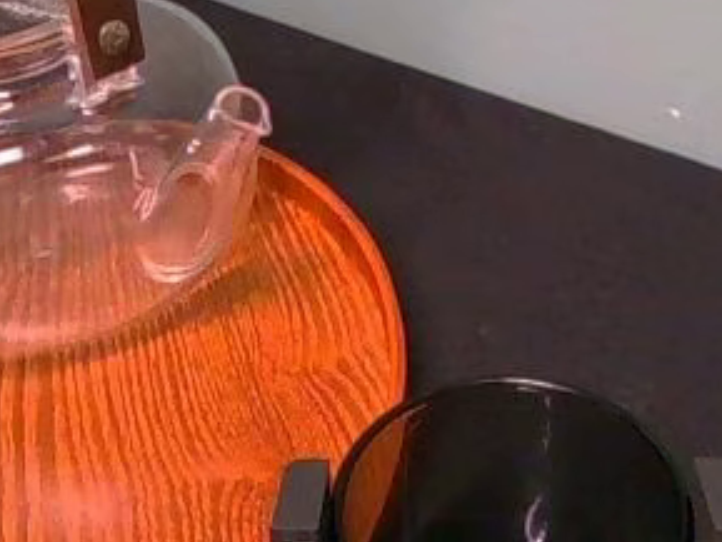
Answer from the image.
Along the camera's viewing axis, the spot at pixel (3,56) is 278 millimetres out.
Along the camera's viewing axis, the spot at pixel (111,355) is 312 millimetres out.
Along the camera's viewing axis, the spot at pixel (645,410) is 275 millimetres out.
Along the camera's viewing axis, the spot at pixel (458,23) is 449 millimetres out.
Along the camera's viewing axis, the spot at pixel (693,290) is 315 millimetres out.
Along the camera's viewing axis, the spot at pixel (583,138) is 403 millimetres out.
